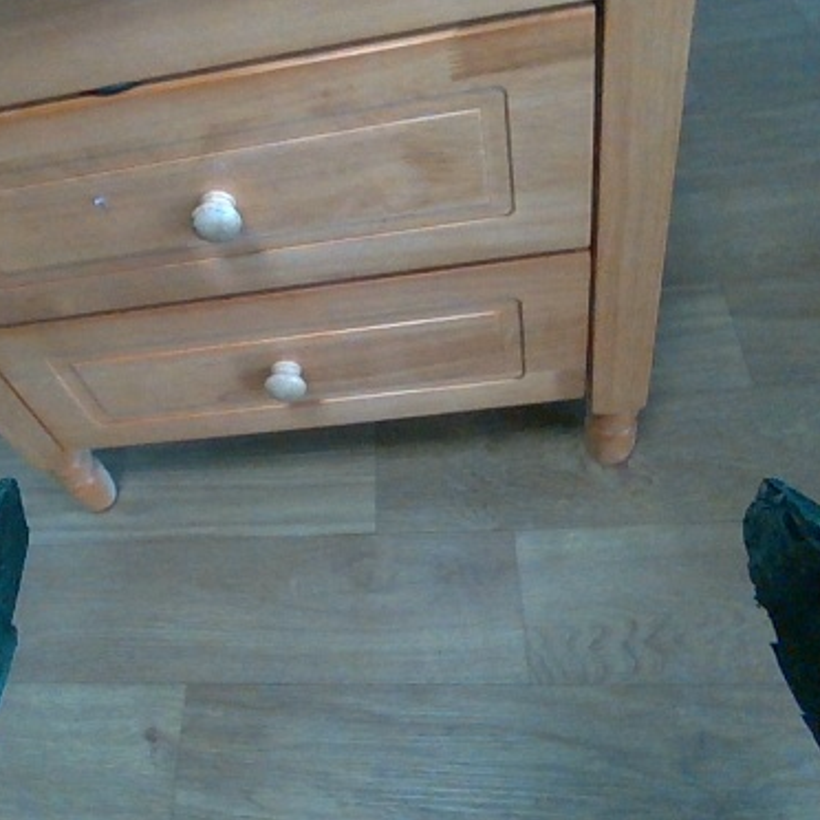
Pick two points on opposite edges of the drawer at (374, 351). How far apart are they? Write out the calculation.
True size ≈ 36.1 cm
Edge pixels: (22, 398), (584, 324)
Apparent size = √((584 − 22)² + (398 − 324)²) = 567 px
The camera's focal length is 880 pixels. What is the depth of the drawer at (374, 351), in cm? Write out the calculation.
Depth = focal length × true size / apparent size = 880 × 36.1 / 567 = 56.0 cm
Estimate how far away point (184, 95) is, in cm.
39.5
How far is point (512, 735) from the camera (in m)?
0.549
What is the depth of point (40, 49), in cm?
37.9
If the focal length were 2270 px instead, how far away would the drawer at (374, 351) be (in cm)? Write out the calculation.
Depth = focal length × true size / apparent size = 2270 × 36.1 / 567 = 144.5 cm
